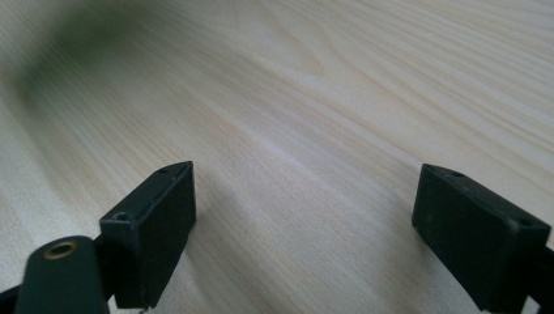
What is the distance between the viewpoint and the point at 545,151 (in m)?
0.117

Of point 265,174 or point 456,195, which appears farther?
point 265,174

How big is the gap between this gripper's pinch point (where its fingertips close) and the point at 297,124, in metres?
0.024

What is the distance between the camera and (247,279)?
0.095 meters

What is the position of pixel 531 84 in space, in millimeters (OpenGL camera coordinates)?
(121, 34, -134)

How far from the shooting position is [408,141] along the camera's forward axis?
0.120 meters

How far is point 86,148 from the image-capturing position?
12.1 centimetres

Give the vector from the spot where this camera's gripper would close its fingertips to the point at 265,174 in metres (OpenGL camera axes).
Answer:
(-0.013, -0.001, -0.001)

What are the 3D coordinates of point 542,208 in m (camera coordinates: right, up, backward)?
(0.099, -0.019, -0.105)

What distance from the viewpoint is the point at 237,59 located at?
0.144m

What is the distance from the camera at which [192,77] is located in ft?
0.455

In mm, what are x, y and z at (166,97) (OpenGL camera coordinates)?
(-52, 28, -133)

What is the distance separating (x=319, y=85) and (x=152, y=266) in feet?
0.343

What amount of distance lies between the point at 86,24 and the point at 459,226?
20.1 cm

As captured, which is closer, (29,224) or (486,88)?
(29,224)

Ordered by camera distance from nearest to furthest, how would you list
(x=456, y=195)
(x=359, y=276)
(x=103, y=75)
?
(x=456, y=195) → (x=359, y=276) → (x=103, y=75)

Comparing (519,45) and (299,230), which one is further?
(519,45)

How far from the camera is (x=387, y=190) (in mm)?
109

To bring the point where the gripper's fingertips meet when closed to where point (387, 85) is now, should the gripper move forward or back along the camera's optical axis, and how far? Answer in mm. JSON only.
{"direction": "forward", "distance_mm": 23}

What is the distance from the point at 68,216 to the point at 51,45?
104 mm

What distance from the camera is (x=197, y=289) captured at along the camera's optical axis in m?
0.094

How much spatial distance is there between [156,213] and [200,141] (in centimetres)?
6.0

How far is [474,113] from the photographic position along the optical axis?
0.127 m

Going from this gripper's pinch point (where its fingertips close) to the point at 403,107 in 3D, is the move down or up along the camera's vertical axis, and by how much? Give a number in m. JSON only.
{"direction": "up", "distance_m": 0.029}

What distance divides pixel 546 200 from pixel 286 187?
0.322 ft

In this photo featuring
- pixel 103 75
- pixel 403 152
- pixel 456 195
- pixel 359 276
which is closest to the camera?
pixel 456 195

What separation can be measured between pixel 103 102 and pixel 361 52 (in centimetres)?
12.8
